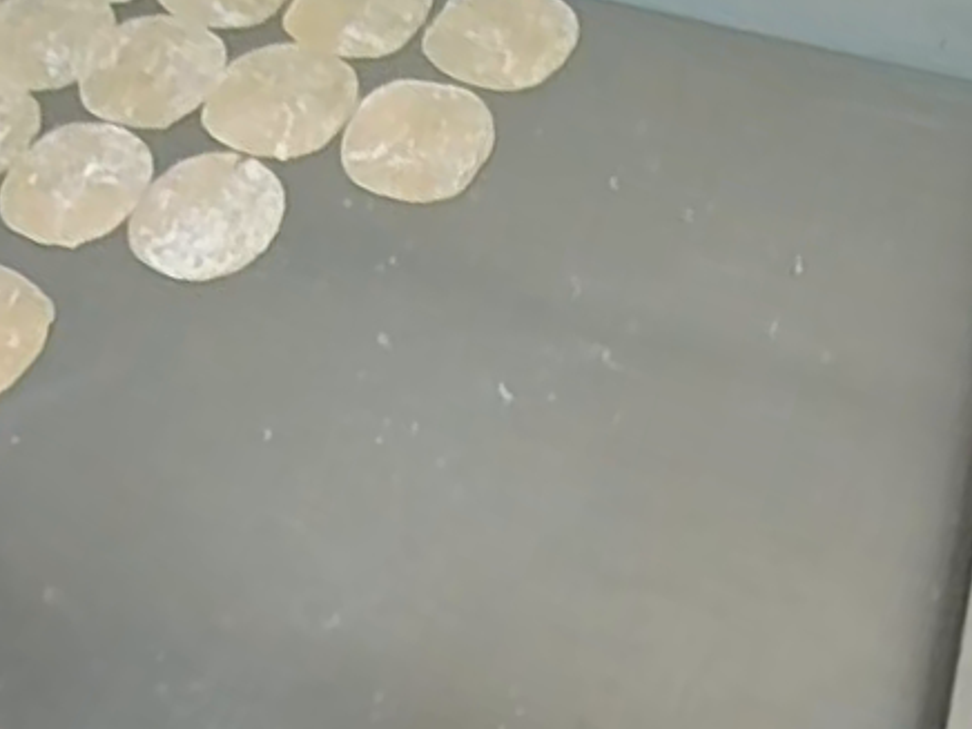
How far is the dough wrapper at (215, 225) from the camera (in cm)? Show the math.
Edges: (129, 219), (284, 218)
Physical size ≈ 7.9 cm
Size in the image = sqrt((284 - 129)^2 + (219 - 218)^2) = 155 px
Focal length ≈ 1280 px
Depth = focal length * physical size / size in the image = 1280 * 7.9 / 155 = 65.2 cm
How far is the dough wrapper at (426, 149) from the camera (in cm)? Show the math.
Edges: (340, 141), (495, 141)
Physical size ≈ 8.1 cm
Size in the image = 495 - 340 = 155 px
Depth = focal length * physical size / size in the image = 1280 * 8.1 / 155 = 66.9 cm
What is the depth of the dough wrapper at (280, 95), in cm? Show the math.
Edges: (202, 105), (357, 104)
Physical size ≈ 8.3 cm
Size in the image = sqrt((357 - 202)^2 + (105 - 104)^2) = 155 px
Depth = focal length * physical size / size in the image = 1280 * 8.3 / 155 = 68.5 cm
